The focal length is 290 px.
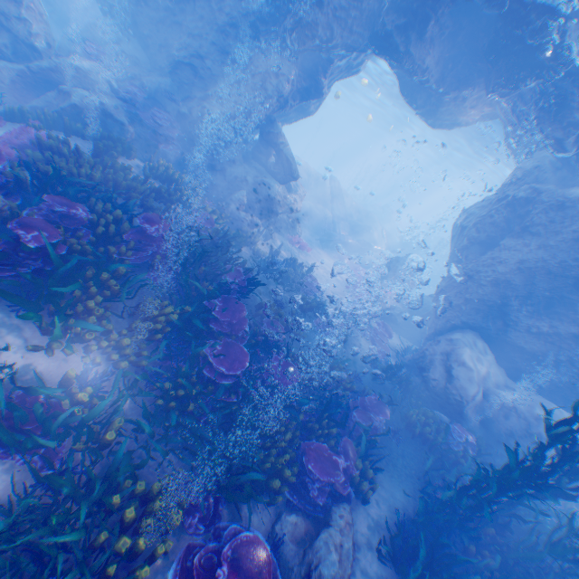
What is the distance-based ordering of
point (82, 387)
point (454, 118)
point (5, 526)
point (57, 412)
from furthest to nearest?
1. point (454, 118)
2. point (82, 387)
3. point (57, 412)
4. point (5, 526)

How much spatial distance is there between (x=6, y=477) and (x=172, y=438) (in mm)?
2337

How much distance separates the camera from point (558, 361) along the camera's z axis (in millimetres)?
10750

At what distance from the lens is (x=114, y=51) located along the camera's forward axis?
566 inches

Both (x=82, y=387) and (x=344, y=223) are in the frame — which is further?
(x=344, y=223)

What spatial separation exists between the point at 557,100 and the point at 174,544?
15693mm

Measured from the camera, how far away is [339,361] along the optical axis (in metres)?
11.3

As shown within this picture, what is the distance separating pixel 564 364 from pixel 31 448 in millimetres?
15319

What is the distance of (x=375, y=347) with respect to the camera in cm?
1371

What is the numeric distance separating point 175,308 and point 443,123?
15965 millimetres

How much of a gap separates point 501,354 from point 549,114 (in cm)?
902

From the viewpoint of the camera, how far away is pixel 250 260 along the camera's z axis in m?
13.4

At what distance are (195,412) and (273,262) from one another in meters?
8.71

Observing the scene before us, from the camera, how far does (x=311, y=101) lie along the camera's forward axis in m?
16.3

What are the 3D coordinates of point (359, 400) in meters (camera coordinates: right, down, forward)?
(2.35, 3.71, 9.70)

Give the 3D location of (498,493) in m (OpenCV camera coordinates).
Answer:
(4.77, 4.65, 6.59)

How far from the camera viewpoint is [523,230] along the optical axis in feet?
38.3

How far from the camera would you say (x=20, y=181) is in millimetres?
6430

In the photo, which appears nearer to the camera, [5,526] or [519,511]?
[5,526]

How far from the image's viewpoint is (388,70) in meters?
23.2

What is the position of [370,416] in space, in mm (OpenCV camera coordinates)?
(2598, 4078, 9289)

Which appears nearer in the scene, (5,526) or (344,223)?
(5,526)

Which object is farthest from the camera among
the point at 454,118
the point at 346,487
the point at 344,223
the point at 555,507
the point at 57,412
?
the point at 344,223
